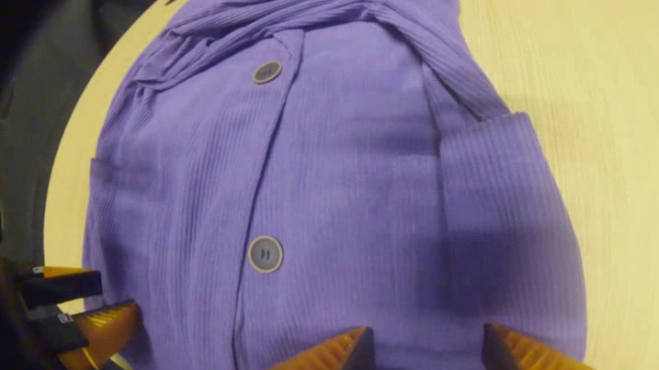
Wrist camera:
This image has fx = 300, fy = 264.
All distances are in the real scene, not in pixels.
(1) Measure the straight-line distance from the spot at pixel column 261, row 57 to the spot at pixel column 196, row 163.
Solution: Approx. 9.4 cm.
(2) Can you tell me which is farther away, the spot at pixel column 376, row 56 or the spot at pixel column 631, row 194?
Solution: The spot at pixel column 376, row 56.
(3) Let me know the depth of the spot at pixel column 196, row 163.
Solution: Approx. 17.4 cm.
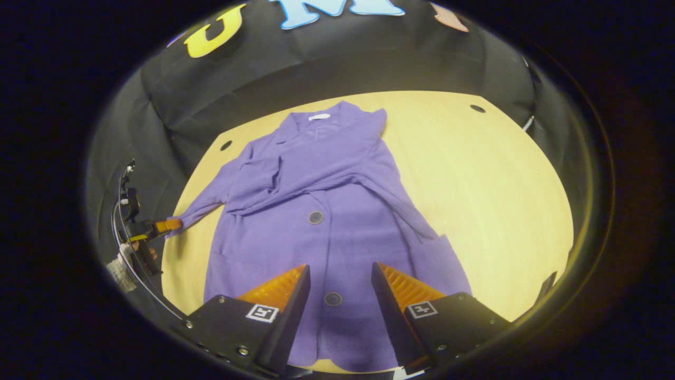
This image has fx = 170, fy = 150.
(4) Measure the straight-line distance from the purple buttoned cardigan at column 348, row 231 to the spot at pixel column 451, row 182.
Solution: Approx. 17.8 cm.
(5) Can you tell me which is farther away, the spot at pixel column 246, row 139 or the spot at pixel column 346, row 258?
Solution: The spot at pixel column 246, row 139.
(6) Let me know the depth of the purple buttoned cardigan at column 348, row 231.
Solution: Approx. 20.5 cm.
